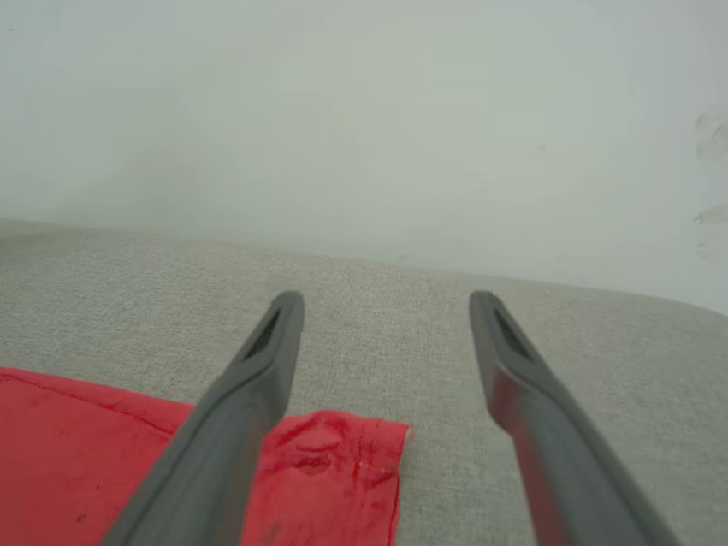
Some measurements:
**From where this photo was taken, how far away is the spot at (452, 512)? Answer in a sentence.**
The z-distance from the camera to the spot at (452, 512) is 16.5 centimetres.

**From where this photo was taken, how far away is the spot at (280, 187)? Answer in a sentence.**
The z-distance from the camera to the spot at (280, 187) is 53.9 centimetres.

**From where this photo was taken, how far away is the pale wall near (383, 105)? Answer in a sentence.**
The z-distance from the camera to the pale wall near (383, 105) is 46.5 centimetres.

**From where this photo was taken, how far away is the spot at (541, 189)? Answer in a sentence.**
The z-distance from the camera to the spot at (541, 189) is 47.2 centimetres.

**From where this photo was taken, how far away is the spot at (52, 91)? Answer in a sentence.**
The z-distance from the camera to the spot at (52, 91) is 54.3 centimetres.

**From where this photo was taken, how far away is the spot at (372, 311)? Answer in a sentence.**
The z-distance from the camera to the spot at (372, 311) is 28.3 centimetres.

